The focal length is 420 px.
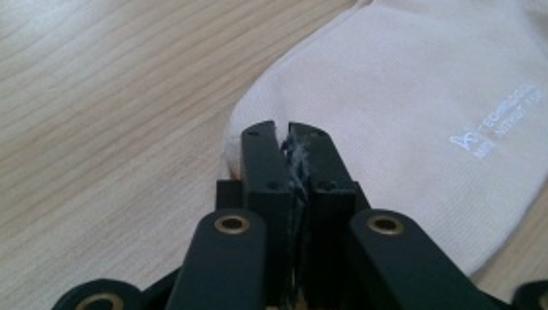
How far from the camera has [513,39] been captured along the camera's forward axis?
0.560 ft

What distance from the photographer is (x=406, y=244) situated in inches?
2.78

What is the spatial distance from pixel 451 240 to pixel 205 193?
0.224ft

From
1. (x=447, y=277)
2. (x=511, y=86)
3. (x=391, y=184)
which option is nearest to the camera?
(x=447, y=277)

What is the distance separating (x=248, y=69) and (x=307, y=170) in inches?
3.11

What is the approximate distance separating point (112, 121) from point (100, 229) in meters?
0.037

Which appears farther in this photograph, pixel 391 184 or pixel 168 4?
pixel 168 4

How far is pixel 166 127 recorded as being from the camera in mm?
138

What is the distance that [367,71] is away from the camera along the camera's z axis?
14.3cm

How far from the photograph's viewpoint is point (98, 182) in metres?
0.124

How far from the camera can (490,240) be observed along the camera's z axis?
12.3 cm

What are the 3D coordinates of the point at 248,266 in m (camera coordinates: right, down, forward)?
(-0.004, 0.017, 0.064)

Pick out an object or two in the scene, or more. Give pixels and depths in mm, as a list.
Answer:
- sock [431,84]: 142 mm

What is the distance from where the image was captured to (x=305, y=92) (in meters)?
0.133

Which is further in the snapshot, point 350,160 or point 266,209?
point 350,160

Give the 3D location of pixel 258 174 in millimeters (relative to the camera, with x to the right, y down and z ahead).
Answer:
(-3, 4, 86)

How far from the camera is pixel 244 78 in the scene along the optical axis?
15.3 cm
